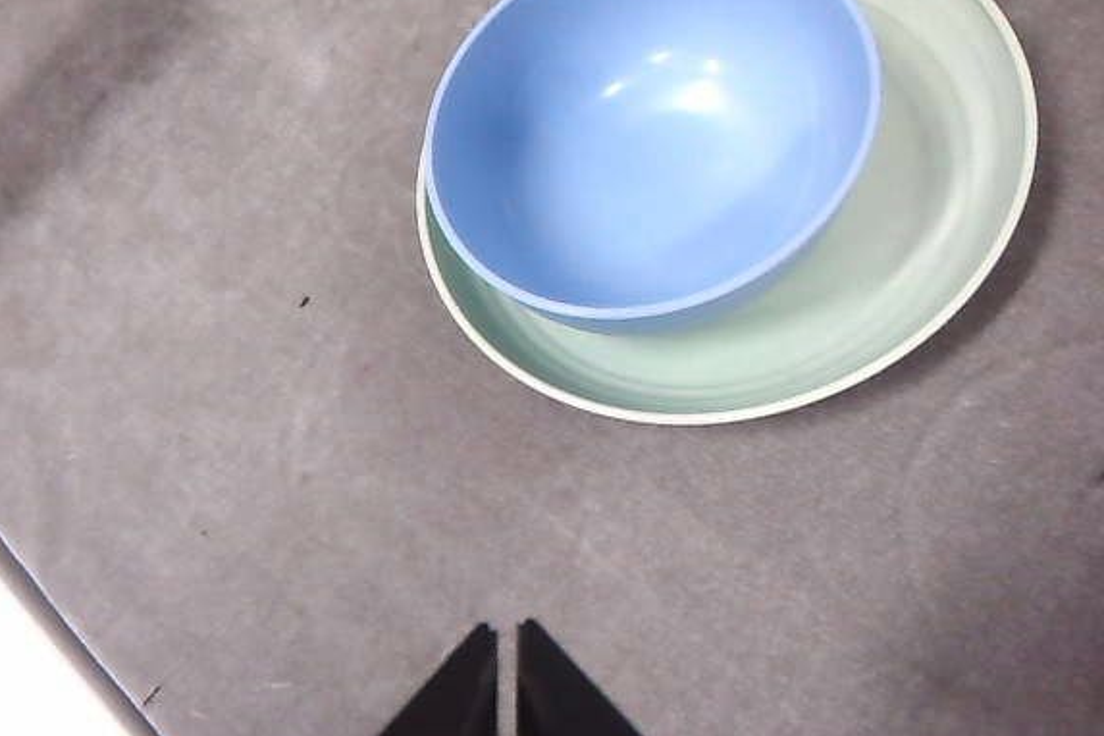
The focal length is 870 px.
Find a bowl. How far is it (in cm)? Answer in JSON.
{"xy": [652, 139], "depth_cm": 31.5}
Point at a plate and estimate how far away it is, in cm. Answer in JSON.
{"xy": [912, 253], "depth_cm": 27.4}
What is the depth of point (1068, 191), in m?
0.277
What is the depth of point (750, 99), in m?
0.301
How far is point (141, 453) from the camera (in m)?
0.346
